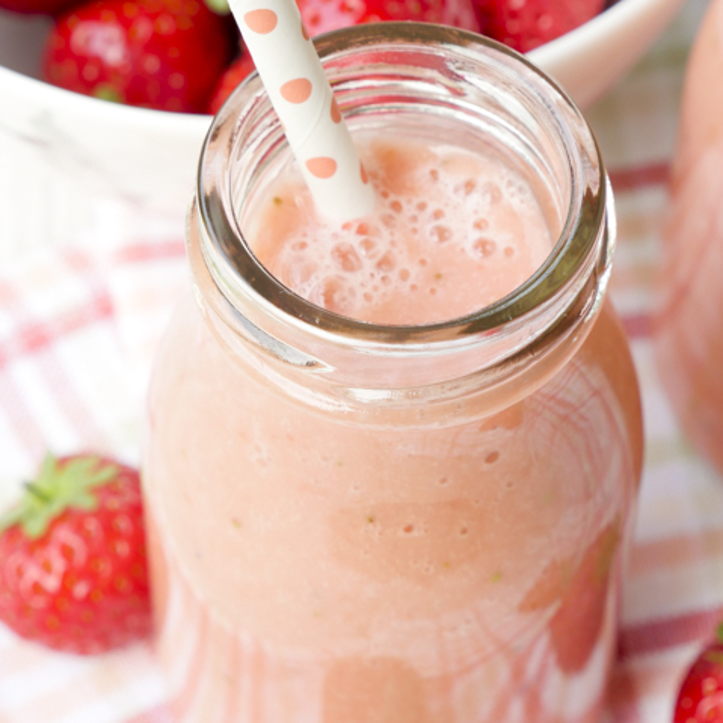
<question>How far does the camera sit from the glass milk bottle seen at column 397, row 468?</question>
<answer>It's 10.5in away.</answer>
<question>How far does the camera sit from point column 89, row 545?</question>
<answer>It's 13.5in away.</answer>
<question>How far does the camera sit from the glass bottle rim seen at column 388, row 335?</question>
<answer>It's 9.8in away.</answer>
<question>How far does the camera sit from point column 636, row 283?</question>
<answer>It's 15.6in away.</answer>
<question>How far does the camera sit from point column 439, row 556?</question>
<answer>It's 10.8in away.</answer>
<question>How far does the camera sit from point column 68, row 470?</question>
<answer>It's 13.9in away.</answer>
